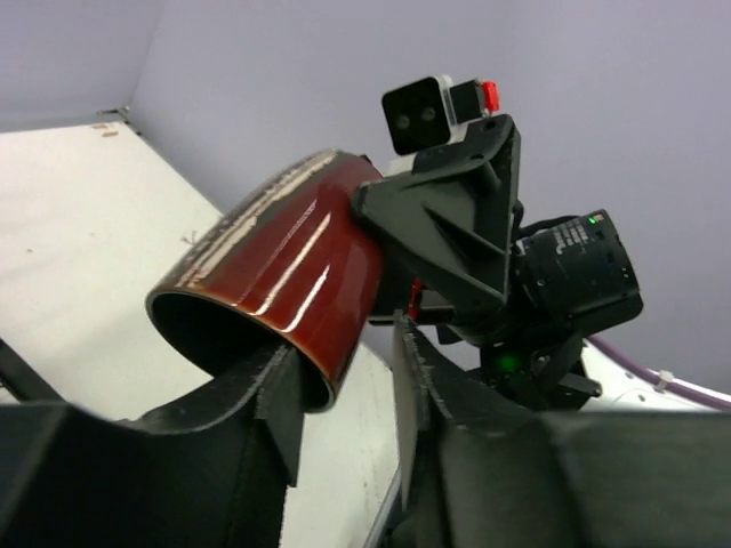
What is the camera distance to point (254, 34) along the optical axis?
0.667m

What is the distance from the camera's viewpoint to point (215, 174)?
78.4 cm

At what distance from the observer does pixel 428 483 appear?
0.075 m

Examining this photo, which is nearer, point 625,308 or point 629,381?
point 625,308

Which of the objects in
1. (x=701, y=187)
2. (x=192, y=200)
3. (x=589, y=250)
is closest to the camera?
(x=589, y=250)

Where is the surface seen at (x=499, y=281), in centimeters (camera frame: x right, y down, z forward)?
(5.3, 0.2, 18.7)

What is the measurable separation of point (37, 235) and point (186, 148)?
328 millimetres

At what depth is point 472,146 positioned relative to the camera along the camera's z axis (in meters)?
0.209

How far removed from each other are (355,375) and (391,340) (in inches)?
4.02

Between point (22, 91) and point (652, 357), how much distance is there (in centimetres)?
96.5

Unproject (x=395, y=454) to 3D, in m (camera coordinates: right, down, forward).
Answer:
(0.033, 0.250, 0.627)

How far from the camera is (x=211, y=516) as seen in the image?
0.066 m

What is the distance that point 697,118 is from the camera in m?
0.514

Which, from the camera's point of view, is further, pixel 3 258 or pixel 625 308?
pixel 3 258

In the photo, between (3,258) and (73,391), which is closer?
(73,391)

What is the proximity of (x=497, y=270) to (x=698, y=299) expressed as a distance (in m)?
0.550

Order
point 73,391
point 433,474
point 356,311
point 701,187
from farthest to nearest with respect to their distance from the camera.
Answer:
point 701,187 > point 73,391 > point 356,311 > point 433,474

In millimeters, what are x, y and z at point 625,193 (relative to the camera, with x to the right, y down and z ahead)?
(325, -108, 569)

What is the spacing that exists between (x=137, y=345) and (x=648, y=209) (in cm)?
64.8

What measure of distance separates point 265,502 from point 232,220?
0.080 m

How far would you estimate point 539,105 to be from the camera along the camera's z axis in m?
0.566

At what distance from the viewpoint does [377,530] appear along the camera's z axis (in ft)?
1.741

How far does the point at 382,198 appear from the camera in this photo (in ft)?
0.491
